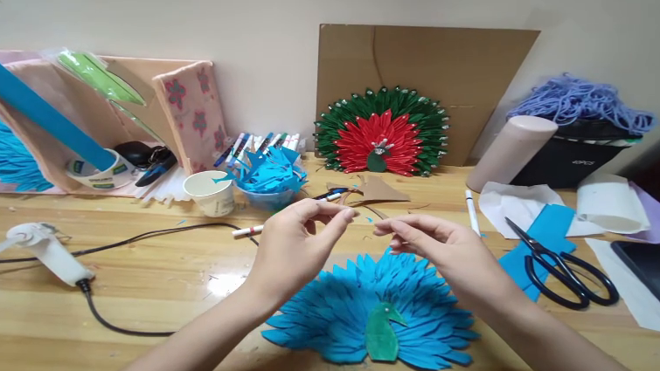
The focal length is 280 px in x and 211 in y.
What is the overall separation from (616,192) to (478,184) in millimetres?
211

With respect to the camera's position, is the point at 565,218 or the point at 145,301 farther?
the point at 565,218

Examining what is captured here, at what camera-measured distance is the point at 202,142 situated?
0.443 metres

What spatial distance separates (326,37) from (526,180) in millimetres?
457

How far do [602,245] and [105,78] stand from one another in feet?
2.639

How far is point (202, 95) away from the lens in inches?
16.67

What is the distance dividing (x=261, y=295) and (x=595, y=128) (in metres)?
0.547

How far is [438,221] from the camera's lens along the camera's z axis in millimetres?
258

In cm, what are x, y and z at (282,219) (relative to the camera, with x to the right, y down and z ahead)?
(-3.9, 3.6, 22.3)

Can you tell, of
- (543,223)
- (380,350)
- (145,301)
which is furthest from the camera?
(543,223)

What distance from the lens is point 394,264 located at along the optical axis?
1.190 ft

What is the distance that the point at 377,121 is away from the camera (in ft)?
1.602

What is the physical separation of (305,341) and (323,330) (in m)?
0.022

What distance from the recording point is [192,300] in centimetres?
31.7

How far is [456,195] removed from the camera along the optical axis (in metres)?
0.496

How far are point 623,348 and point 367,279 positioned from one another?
0.894 feet

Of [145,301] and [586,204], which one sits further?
[586,204]

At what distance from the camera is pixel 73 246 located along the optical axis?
1.215ft

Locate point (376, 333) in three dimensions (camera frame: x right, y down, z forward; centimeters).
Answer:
(4.7, 20.2, 29.1)

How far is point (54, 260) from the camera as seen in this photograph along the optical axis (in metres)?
0.309

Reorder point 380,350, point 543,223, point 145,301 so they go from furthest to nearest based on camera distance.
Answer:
point 543,223, point 145,301, point 380,350

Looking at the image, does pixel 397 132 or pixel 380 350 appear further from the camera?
pixel 397 132

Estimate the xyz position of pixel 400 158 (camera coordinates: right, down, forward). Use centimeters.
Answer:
(13.2, -6.7, 52.3)
